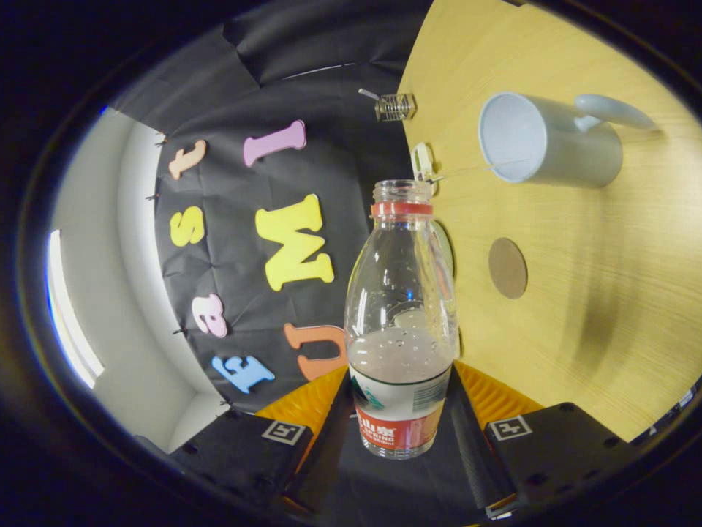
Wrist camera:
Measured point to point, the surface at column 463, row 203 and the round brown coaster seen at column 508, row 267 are 159 mm apart.
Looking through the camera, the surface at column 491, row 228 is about 295 mm away.
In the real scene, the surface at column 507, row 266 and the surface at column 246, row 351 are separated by 1057 mm, point to point.
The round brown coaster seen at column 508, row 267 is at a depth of 268 mm.
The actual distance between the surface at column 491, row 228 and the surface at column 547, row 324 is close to 178 mm.
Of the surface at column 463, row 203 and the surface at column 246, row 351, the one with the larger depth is the surface at column 246, row 351.
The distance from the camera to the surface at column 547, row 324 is 191 mm.
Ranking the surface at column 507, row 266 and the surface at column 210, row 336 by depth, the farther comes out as the surface at column 210, row 336.
